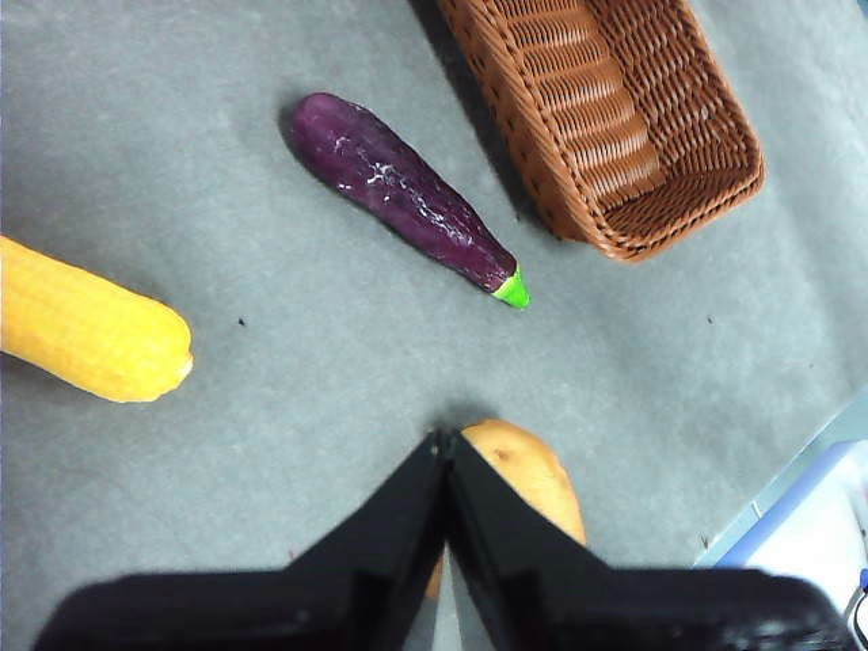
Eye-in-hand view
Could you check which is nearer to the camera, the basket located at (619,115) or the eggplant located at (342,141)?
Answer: eggplant
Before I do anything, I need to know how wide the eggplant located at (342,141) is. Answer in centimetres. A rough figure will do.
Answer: 4
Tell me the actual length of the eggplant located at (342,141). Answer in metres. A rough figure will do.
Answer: 0.16
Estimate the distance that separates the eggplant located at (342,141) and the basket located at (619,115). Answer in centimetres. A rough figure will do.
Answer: 25
